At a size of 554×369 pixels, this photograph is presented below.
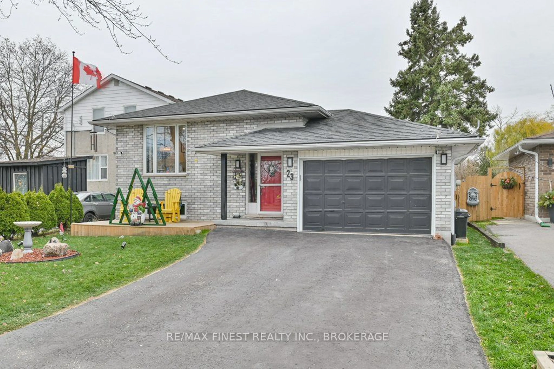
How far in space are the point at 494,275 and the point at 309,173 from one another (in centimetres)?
524

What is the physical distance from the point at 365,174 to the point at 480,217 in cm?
786

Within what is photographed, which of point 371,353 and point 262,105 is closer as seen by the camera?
point 371,353

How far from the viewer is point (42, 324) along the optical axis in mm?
4445

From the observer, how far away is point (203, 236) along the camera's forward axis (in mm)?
9812

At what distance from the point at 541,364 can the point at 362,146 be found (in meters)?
6.77

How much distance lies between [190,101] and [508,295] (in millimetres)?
11595

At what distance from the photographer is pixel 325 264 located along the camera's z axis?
7.04m

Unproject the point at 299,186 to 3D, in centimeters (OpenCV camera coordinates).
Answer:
(60, 5, 1034)

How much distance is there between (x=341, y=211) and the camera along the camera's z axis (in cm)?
1009

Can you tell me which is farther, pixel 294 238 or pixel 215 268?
pixel 294 238

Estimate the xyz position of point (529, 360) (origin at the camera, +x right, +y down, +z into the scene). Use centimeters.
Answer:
(233, 162, 348)

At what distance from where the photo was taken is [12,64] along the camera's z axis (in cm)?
2430

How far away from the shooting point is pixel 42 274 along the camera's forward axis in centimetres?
643

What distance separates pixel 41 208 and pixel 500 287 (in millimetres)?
11933

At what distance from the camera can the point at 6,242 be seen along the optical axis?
846 cm

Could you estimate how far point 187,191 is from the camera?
1223 cm

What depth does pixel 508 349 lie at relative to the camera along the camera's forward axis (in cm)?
370

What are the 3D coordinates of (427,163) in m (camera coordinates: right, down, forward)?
(3.76, -0.53, 9.40)

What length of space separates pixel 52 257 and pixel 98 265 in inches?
49.1

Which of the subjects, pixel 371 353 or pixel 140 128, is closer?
pixel 371 353

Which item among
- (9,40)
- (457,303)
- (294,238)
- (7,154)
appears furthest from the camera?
(7,154)

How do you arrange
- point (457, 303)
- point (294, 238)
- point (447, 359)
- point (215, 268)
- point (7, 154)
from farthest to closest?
1. point (7, 154)
2. point (294, 238)
3. point (215, 268)
4. point (457, 303)
5. point (447, 359)
